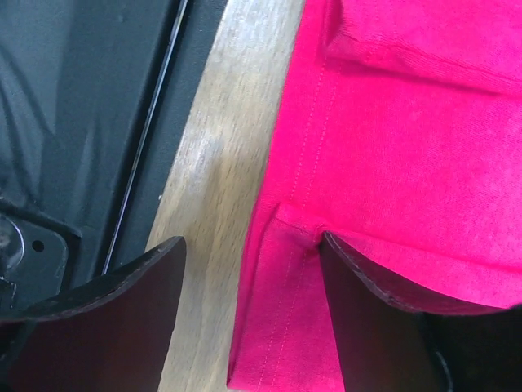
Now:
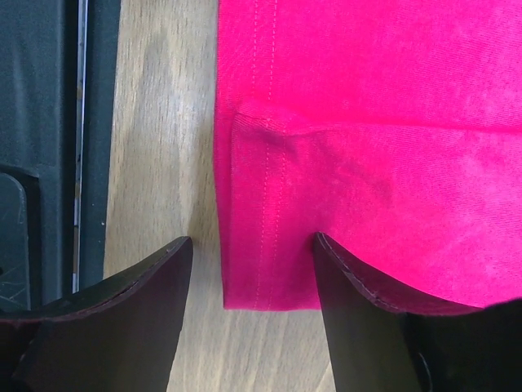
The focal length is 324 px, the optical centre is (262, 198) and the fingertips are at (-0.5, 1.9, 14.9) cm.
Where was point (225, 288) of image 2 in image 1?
[231, 368]
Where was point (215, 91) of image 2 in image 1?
[257, 196]
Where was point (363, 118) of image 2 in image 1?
[382, 236]
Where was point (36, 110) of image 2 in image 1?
[95, 180]
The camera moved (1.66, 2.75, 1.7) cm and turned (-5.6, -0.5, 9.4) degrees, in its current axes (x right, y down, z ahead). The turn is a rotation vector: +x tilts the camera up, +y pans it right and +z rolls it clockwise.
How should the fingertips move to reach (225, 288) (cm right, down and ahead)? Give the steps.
Same point in image 1: (231, 368)
Lens distortion: small
Corrected for the turn = (231, 368) rotated by (5.6, 0.5, -9.4) degrees = (260, 332)
Disparity in y = 332 - 288 = 44 px
Pixels from centre = 332 - 198 = 134 px
Depth = (focal length * move down - pixels from centre * move ahead) / disparity = (324 * 2.75 - 134 * 1.7) / 44 = (891 - 227.8) / 44 = 663.2 / 44 = 15.1 cm
Right of the camera = (x - centre x) * depth / focal length = (225 - 262) * 15.1 / 324 = -1.7 cm
Down from the camera = (y - centre y) * depth / focal length = (288 - 198) * 15.1 / 324 = 4.2 cm
From the fingertips = (right, down, depth) - fingertips = (-1.7, 4.2, 15.1) - (-0.5, 1.9, 14.9) = (-1.2, 2.3, 0.2) cm
Would closing now pinch that exact spot? maybe
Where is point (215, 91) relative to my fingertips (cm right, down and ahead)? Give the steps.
Same point in image 1: (257, 196)
Lens distortion: small
Corrected for the turn = (257, 196) rotated by (5.6, 0.5, -9.4) degrees = (257, 165)
Disparity in y = 165 - 91 = 74 px
Pixels from centre = 165 - 198 = -33 px
Depth = (focal length * move down - pixels from centre * move ahead) / disparity = (324 * 2.75 - (-33) * 1.7) / 74 = (891 - (-56.1)) / 74 = 947.1 / 74 = 12.8 cm
Right of the camera = (x - centre x) * depth / focal length = (215 - 262) * 12.8 / 324 = -1.9 cm
Down from the camera = (y - centre y) * depth / focal length = (91 - 198) * 12.8 / 324 = -4.2 cm
From the fingertips = (right, down, depth) - fingertips = (-1.9, -4.2, 12.8) - (-0.5, 1.9, 14.9) = (-1.4, -6.1, -2.1) cm
Would closing now pinch that exact spot? no
